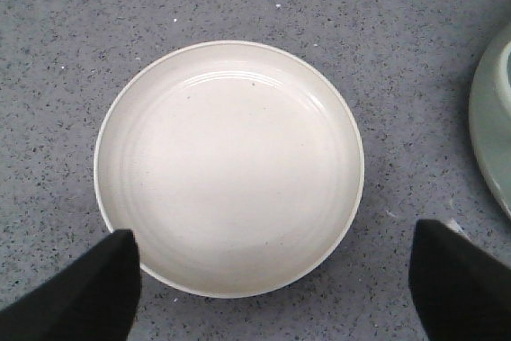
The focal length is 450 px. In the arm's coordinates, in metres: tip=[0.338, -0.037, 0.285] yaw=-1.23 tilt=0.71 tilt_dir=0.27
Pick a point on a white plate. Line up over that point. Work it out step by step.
White plate: at (230, 170)
Going straight down, the gripper lands at: (249, 278)
Error right in the image ≈ -0.016 m
Error up in the image ≈ 0.081 m
Image right, in the arm's axes = (cos(yaw), sin(yaw)) = (cos(-1.23), sin(-1.23)) = (0.334, -0.942)
Image up, in the arm's axes = (-sin(yaw), cos(yaw)) = (0.942, 0.334)
Move = error right × image right + error up × image up = -0.016 × (0.334, -0.942) + 0.081 × (0.942, 0.334) = (0.071, 0.042) m
New position = tip + move = (0.338, -0.037) + (0.071, 0.042) = (0.409, 0.005) m
Length of the move = √(0.071² + 0.042²) = 0.082 m
Lined up already (within 0.02 m)? 0.082 ≥ 0.02, so no
